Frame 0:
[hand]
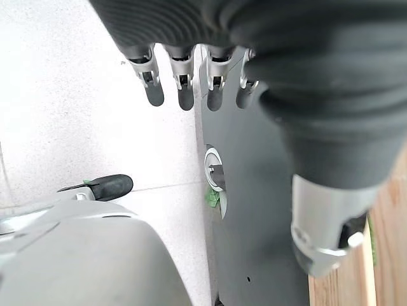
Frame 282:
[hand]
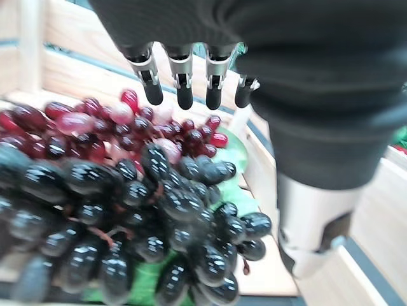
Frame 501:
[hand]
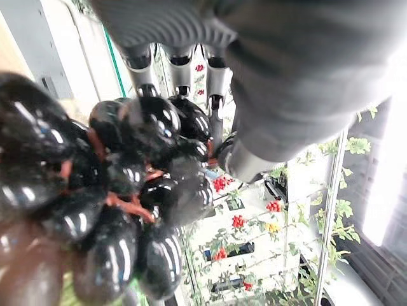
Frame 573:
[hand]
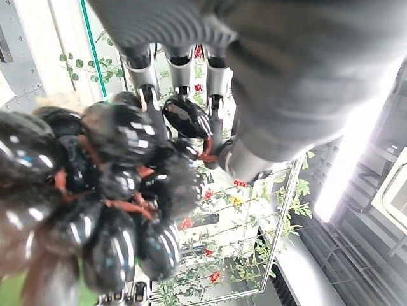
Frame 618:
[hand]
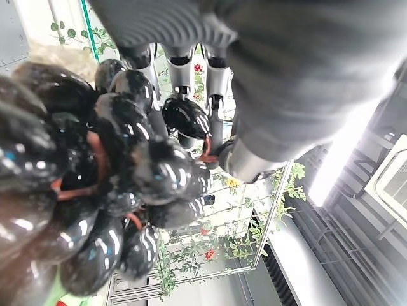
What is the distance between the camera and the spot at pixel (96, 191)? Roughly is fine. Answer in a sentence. The picture puts the spot at pixel (96, 191) at a depth of 0.08 m.
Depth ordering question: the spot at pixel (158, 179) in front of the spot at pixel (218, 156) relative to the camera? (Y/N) Y
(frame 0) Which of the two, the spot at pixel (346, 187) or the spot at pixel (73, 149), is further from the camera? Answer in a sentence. Of the spot at pixel (346, 187) and the spot at pixel (73, 149), the camera is farther from the spot at pixel (73, 149).
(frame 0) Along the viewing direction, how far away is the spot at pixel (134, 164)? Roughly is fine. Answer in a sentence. Relative to the camera, the spot at pixel (134, 164) sits at a depth of 0.62 m.
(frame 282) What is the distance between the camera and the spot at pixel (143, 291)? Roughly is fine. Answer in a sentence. The range from the camera to the spot at pixel (143, 291) is 0.12 m.
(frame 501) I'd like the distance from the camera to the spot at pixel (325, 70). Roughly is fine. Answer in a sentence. Seen from the camera, the spot at pixel (325, 70) lies at a depth of 0.05 m.
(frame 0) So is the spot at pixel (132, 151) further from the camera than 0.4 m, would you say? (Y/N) Y
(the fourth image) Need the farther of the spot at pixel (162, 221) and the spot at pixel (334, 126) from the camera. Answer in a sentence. Of the spot at pixel (162, 221) and the spot at pixel (334, 126), the one farther from the camera is the spot at pixel (162, 221).
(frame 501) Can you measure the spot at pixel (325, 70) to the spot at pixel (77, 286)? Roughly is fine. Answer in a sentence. The direct distance between the spot at pixel (325, 70) and the spot at pixel (77, 286) works out to 0.13 m.
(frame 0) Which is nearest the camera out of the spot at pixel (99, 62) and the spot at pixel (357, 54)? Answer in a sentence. Comparing the spot at pixel (99, 62) with the spot at pixel (357, 54), the nearer to the camera is the spot at pixel (357, 54).
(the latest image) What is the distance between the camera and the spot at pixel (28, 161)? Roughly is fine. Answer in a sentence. The distance from the camera to the spot at pixel (28, 161) comes out to 0.06 m.
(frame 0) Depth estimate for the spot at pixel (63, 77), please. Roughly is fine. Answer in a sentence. Measured from the camera, the spot at pixel (63, 77) is 0.57 m away.
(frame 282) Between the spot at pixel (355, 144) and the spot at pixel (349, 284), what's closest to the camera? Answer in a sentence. Of the spot at pixel (355, 144) and the spot at pixel (349, 284), the camera is closer to the spot at pixel (355, 144).
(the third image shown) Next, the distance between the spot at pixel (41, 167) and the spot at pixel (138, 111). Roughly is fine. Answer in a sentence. The straight-line distance between the spot at pixel (41, 167) and the spot at pixel (138, 111) is 0.05 m.
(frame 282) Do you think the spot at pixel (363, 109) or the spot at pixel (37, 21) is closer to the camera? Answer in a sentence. Of the spot at pixel (363, 109) and the spot at pixel (37, 21), the camera is closer to the spot at pixel (363, 109).
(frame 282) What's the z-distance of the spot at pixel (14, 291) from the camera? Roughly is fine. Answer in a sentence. Measured from the camera, the spot at pixel (14, 291) is 0.11 m away.
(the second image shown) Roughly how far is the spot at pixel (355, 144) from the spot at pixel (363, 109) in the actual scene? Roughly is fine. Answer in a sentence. A string stretched from the spot at pixel (355, 144) to the spot at pixel (363, 109) would measure 0.01 m.
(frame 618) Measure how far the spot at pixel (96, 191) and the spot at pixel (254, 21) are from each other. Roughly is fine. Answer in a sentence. The 3D distance between the spot at pixel (96, 191) and the spot at pixel (254, 21) comes to 0.08 m.
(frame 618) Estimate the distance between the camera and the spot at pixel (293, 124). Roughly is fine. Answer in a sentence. The spot at pixel (293, 124) has a depth from the camera of 0.07 m.
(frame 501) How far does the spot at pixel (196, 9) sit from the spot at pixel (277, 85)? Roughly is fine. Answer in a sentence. The 3D distance between the spot at pixel (277, 85) and the spot at pixel (196, 9) comes to 0.04 m.
